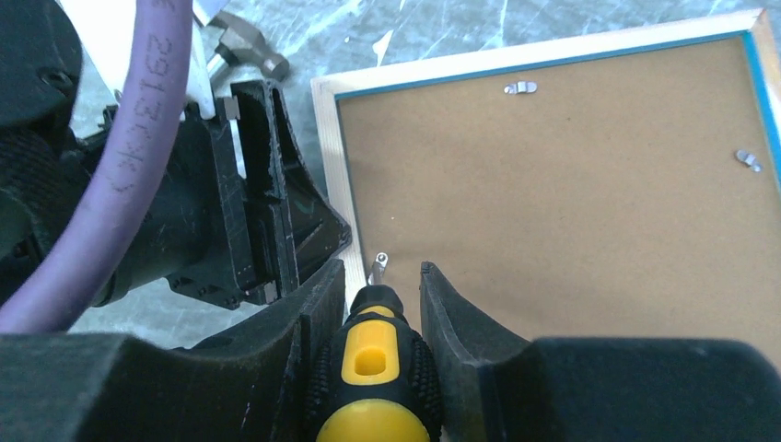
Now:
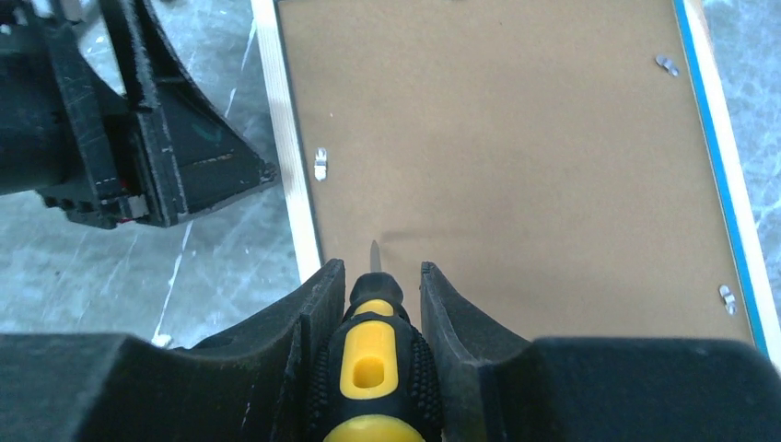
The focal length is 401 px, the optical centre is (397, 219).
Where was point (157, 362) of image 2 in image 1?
on the gripper
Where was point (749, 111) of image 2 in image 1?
out of view
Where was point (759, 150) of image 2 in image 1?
out of view
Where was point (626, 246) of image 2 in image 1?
hidden
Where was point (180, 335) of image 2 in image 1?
hidden
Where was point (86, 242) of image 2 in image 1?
[182, 321]
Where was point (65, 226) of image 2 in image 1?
[164, 303]
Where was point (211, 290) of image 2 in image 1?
hidden
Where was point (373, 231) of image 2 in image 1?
hidden
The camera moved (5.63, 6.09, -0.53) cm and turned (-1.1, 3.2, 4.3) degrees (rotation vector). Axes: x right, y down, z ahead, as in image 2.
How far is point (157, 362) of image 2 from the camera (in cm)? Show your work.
Same point in image 1: it moves with the camera, so can't triangulate
Estimated depth ≈ 3.7 cm
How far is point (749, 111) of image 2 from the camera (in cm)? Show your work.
Same point in image 1: out of view, so can't triangulate
Estimated depth ≈ 32.4 cm
